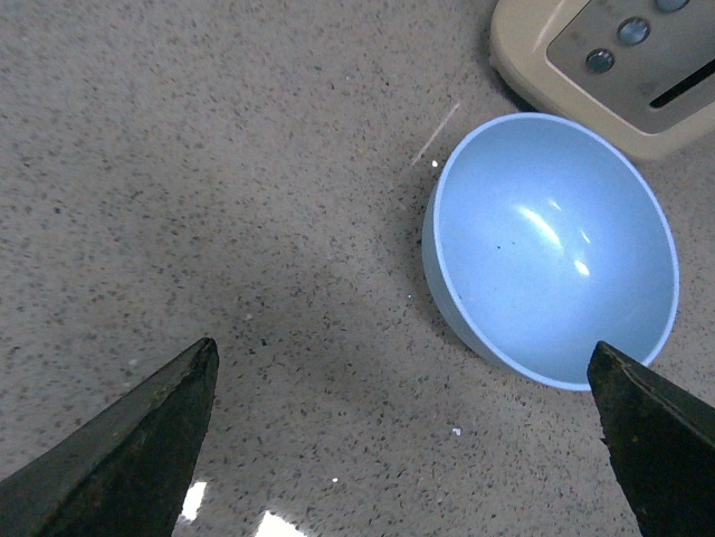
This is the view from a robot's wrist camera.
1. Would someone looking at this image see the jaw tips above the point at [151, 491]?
yes
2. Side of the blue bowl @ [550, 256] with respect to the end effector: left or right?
right
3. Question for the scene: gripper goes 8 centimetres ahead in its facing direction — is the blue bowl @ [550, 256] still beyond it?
yes
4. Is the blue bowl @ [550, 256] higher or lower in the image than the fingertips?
higher
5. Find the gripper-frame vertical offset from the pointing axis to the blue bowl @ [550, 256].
down: 5.4 centimetres
